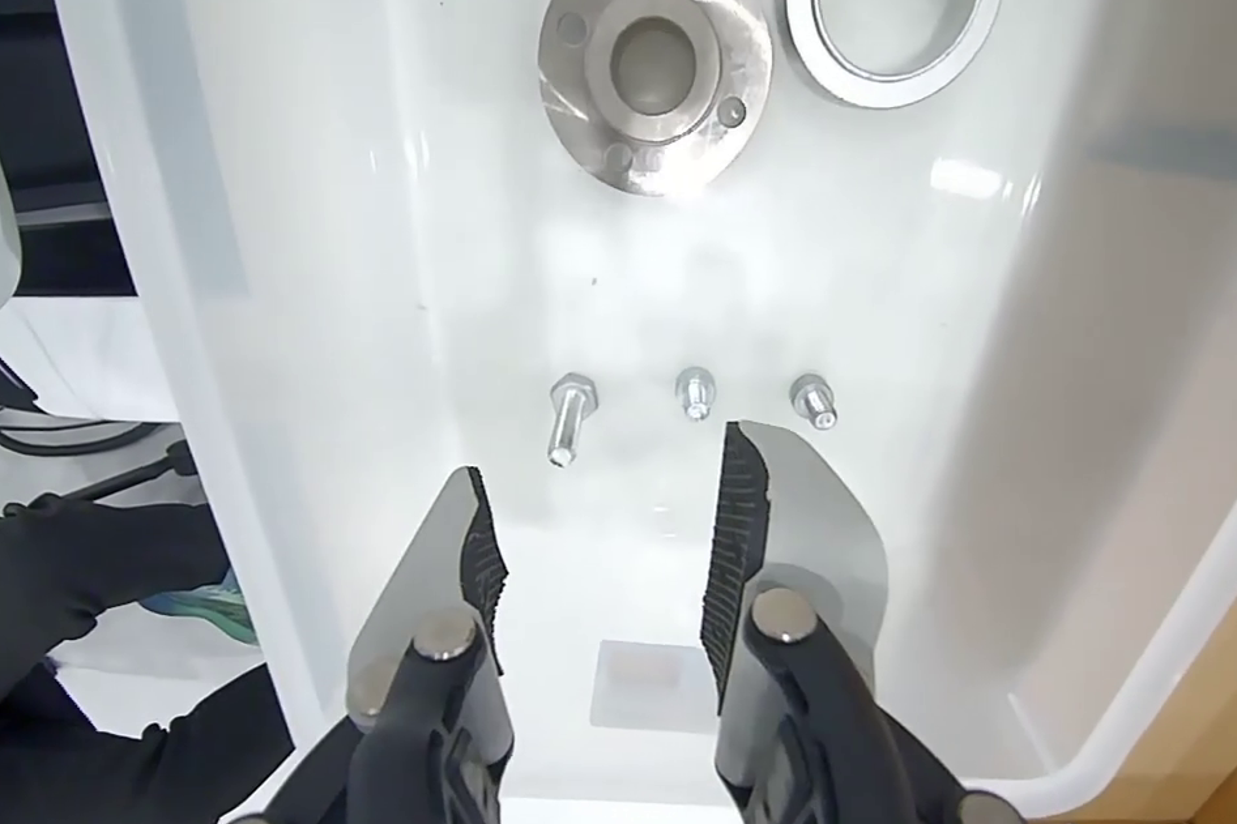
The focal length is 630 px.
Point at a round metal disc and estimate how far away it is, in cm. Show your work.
Position in the image: (653, 56)
Endpoints: (538, 62), (771, 62)
Size in pixels = 771 - 538 = 233 px
Actual size: about 5.5 cm
Distance from the camera = focal length * actual size / size in pixels = 630 * 5.5 / 233 = 14.9 cm
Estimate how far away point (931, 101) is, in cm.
15.5
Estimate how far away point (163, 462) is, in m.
0.93
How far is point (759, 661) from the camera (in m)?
0.08
